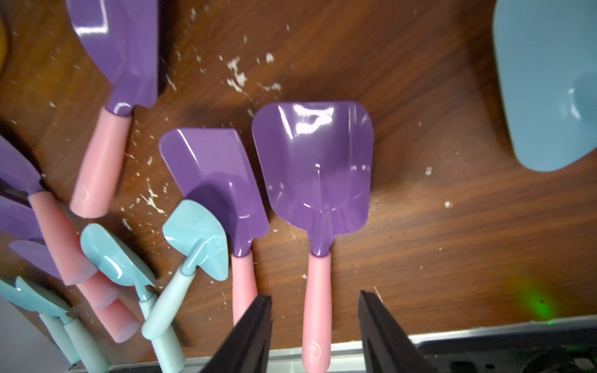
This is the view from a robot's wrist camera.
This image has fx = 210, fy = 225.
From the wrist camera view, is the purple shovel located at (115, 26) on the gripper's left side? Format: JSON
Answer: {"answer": true}
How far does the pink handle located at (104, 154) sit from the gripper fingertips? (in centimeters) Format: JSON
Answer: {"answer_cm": 20.5}
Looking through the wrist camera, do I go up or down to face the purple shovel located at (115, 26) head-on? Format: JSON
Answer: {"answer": "up"}
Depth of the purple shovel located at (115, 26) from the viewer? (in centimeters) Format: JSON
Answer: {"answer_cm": 13.7}
